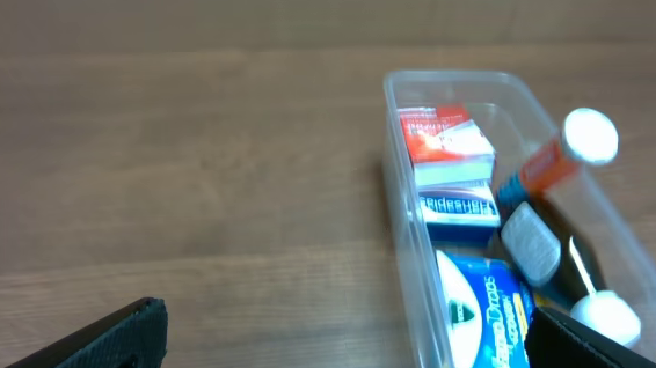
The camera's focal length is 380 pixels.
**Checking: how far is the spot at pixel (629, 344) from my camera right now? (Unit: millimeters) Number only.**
210

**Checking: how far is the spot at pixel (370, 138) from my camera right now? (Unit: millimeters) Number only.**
434

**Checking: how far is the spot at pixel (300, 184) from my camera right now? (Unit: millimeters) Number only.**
383

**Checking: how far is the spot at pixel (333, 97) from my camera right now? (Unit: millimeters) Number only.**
490

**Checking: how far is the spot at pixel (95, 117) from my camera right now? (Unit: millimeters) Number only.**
454

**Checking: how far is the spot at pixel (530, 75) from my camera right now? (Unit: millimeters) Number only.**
540

